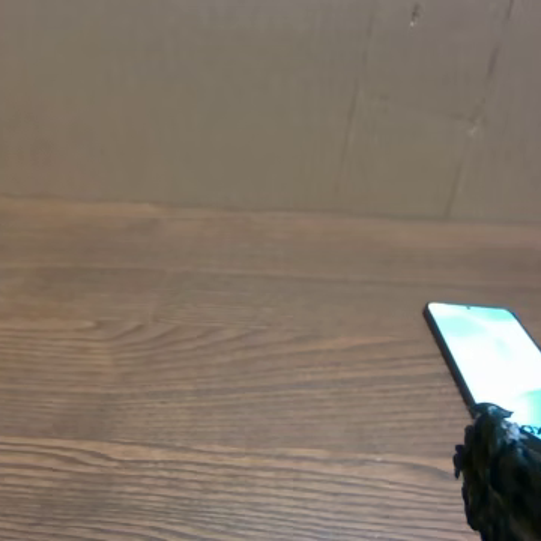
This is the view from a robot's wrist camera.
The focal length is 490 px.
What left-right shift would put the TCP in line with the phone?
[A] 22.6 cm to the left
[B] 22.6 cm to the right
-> B
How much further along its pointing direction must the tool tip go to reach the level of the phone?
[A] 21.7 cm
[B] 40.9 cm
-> A
